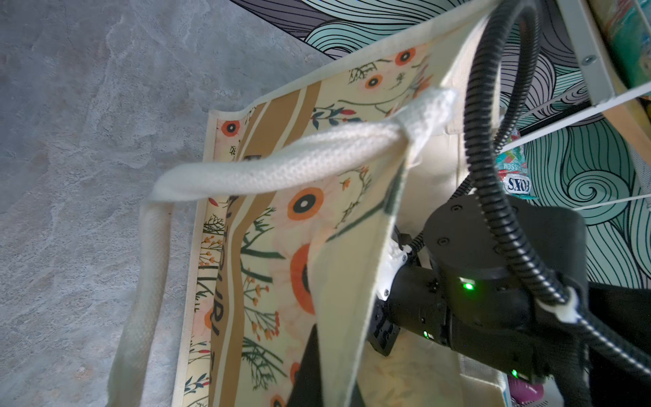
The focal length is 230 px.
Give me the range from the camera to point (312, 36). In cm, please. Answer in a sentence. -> From where the picture was taken, point (312, 36) is about 51.4 cm away.
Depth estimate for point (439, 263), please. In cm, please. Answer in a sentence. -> Point (439, 263) is at a depth of 12.7 cm.
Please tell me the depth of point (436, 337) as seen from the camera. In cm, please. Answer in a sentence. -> Looking through the camera, point (436, 337) is about 18.1 cm away.
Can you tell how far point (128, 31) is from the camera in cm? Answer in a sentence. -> In camera coordinates, point (128, 31) has a depth of 33.4 cm.
